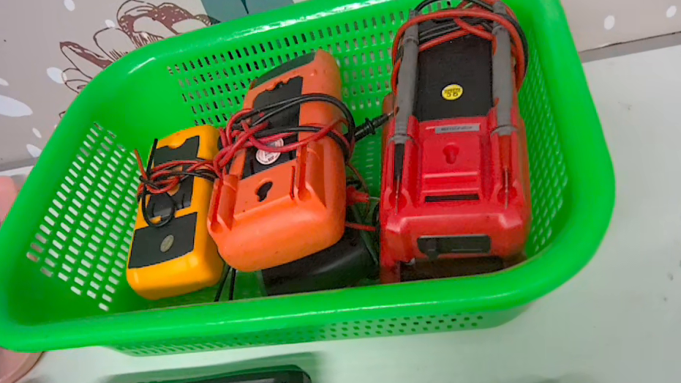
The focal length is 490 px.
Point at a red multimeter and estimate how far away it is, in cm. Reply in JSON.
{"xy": [454, 198], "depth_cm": 25.6}
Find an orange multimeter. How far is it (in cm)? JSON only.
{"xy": [279, 198], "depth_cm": 28.4}
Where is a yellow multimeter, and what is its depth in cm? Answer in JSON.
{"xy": [176, 262], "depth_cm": 35.4}
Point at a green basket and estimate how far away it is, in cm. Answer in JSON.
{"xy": [54, 299], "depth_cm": 34.1}
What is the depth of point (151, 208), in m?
0.387
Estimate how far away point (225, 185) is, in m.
0.303
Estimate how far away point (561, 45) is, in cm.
28.6
